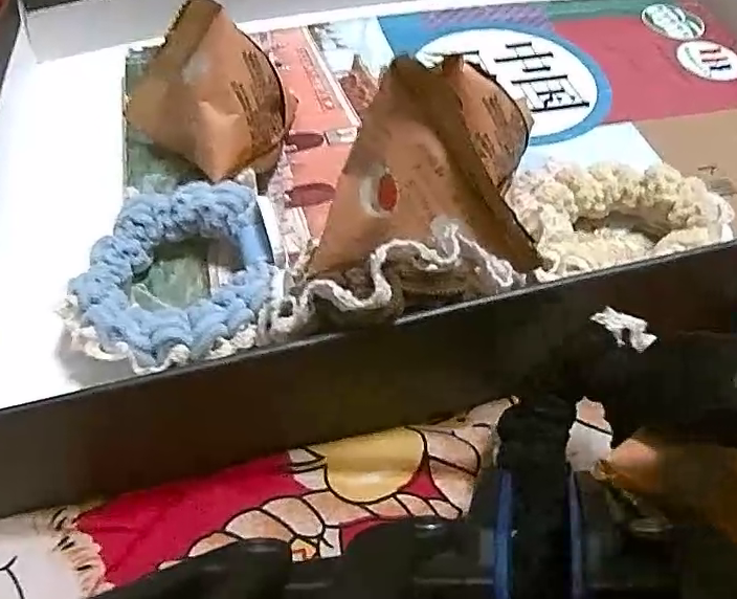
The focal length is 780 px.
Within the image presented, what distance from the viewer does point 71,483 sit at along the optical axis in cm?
17.4

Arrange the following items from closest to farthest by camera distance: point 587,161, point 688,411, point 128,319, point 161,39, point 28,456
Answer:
point 688,411 → point 28,456 → point 128,319 → point 587,161 → point 161,39

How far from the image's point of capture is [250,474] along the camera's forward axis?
0.18 m

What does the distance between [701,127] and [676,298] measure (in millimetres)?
117

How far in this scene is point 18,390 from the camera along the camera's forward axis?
201 mm

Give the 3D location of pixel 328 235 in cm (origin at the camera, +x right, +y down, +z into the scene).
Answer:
(-1.0, -1.6, 19.0)

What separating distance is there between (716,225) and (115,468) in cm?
17.6

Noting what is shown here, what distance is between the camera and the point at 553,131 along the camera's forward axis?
26.7 centimetres

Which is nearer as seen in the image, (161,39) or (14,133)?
(14,133)

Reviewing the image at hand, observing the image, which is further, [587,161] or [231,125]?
[587,161]

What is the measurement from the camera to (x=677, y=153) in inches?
10.21

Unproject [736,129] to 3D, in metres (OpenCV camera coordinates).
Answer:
(0.138, -0.066, 0.269)

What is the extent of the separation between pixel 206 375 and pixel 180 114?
108 millimetres

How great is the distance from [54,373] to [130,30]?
16.7 cm

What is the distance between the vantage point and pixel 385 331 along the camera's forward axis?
6.41 inches

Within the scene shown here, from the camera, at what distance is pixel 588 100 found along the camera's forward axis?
28.0 cm

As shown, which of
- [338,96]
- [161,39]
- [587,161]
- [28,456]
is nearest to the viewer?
[28,456]

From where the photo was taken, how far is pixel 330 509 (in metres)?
0.18

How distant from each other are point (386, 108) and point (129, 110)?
0.395 ft

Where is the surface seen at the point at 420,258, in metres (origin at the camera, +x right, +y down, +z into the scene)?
(0.011, -0.009, 0.163)

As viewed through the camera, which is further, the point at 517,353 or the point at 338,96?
the point at 338,96

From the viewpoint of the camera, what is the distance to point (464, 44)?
30.3 centimetres

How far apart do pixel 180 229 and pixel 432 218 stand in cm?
8.0
